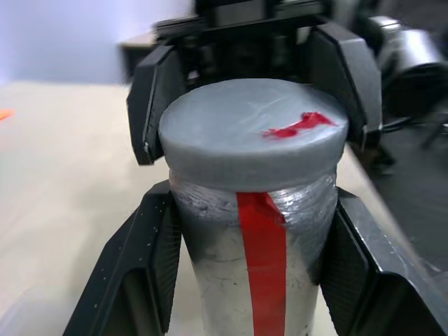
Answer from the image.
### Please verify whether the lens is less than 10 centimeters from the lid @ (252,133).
Yes

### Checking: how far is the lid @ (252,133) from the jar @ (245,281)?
3.9 centimeters

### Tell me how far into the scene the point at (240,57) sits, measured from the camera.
12.3 centimeters

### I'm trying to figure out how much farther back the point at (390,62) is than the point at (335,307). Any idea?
17.1 centimeters

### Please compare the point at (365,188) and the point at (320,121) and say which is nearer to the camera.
The point at (320,121)

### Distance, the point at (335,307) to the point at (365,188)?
33.2 centimeters

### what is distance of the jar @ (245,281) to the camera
7.2 centimeters

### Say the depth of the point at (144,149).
6.8 centimeters

